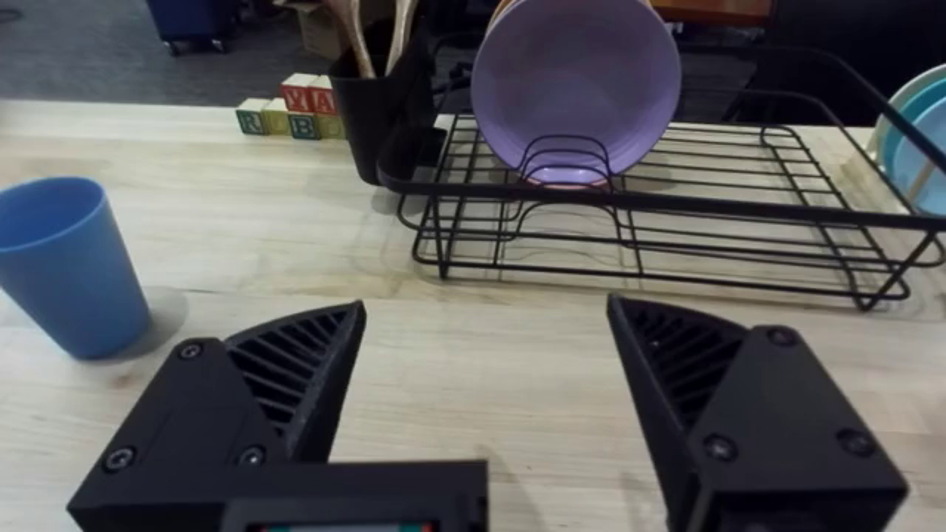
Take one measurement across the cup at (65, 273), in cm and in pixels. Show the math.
Actual size ≈ 12.1 cm
Opposite edges: (30, 182), (100, 360)
Size in pixels = √((100 - 30)² + (360 - 182)²) = 191 px
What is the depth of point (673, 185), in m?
0.529
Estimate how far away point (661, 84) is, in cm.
45.7
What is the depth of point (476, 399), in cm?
33.8
